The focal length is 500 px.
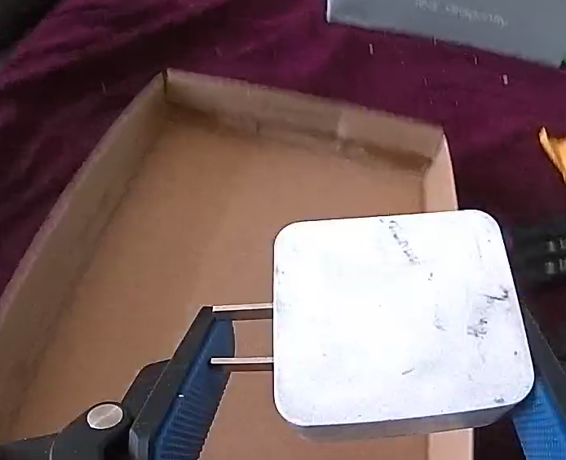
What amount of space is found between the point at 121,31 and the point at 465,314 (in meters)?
0.431

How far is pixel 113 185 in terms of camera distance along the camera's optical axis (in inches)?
11.25

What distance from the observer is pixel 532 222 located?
32.4cm

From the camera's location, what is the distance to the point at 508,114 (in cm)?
41.7

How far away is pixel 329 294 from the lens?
0.095 m

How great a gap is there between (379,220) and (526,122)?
384 millimetres

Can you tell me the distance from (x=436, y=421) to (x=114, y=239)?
0.750 ft

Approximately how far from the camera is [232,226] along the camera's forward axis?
0.290 metres

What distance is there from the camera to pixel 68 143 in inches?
12.65

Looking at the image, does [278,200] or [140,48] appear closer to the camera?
[278,200]

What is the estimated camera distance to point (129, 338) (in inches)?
9.23

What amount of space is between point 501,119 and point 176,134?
280mm

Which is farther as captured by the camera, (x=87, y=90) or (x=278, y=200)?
(x=87, y=90)

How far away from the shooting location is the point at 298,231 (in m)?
0.103

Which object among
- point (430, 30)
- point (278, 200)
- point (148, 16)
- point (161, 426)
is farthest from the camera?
point (430, 30)

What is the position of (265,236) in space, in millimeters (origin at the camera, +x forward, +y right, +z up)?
(287, -10, -4)

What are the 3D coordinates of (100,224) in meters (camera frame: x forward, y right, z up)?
(0.274, -0.105, 0.002)

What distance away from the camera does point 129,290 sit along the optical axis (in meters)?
0.253

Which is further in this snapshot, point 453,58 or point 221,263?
point 453,58

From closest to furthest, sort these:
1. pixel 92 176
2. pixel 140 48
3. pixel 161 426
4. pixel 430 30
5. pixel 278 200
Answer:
pixel 161 426
pixel 92 176
pixel 278 200
pixel 140 48
pixel 430 30

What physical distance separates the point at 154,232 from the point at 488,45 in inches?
16.45

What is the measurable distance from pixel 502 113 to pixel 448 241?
0.378m

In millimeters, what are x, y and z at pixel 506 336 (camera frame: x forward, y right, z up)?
(86, 41, -21)
